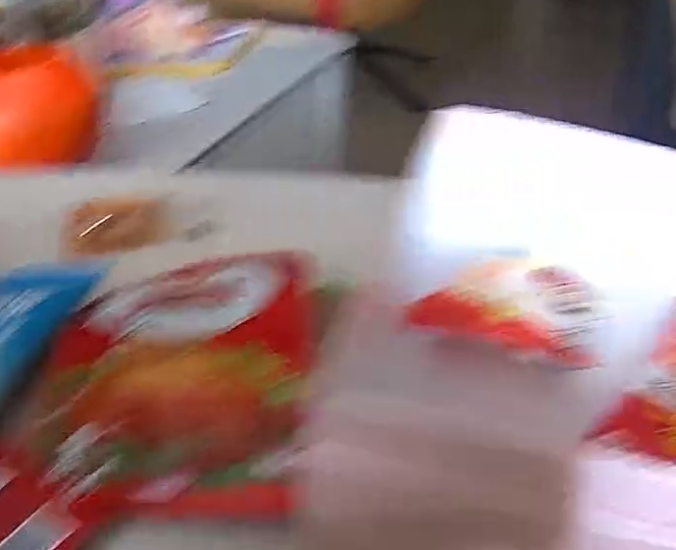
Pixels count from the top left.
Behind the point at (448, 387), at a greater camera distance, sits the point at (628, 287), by 5.9 cm.
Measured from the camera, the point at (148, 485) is 20.3 cm away.
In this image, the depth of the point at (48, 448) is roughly 21.4 cm.
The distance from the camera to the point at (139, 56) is 95.9 cm.
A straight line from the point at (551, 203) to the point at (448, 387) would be 12.2 cm long.
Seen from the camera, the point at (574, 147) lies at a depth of 32.0 cm.
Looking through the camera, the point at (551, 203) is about 33.1 cm away.
